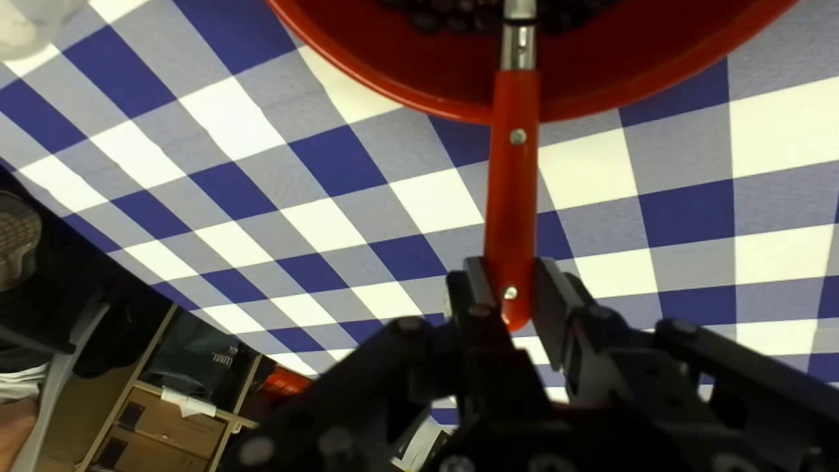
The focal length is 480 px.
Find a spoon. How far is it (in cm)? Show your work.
Pixel: (512, 171)
Endpoints: (489, 164), (537, 166)
Span in pixels = √((537 - 489)² + (166 - 164)²) = 48 px
True span ≈ 1.5 cm
Depth = focal length · true span / span in pixels = 480 · 1.5 / 48 = 15.0 cm
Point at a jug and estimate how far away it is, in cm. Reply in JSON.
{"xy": [26, 26], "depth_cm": 23.9}
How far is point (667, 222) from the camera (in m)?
0.256
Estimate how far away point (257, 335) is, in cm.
45.9
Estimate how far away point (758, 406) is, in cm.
10.3
